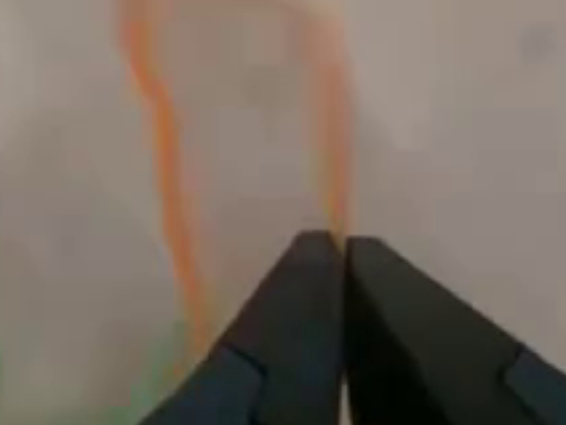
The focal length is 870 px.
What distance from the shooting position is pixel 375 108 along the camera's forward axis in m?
0.177

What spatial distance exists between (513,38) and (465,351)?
0.119 meters

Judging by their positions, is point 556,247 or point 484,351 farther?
point 556,247

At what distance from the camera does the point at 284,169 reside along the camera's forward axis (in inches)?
6.91

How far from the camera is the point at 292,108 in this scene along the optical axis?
17.6 centimetres

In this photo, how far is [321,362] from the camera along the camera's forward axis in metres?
0.073

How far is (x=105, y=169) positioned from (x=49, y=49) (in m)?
0.028

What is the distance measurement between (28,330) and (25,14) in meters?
0.064

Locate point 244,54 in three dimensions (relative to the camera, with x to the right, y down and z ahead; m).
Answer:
(-0.008, -0.033, 0.177)

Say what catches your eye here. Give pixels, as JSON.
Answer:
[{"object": "orange rubber band", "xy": [236, 118]}]

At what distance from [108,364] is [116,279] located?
0.016m

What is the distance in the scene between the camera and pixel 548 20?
0.592 feet

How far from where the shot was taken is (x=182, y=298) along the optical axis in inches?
6.81

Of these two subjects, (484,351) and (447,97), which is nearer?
(484,351)

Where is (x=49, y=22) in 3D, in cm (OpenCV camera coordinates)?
(-4.8, -3.9, 17.5)

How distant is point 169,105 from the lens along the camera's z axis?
0.574 ft

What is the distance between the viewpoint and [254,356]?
0.074 meters
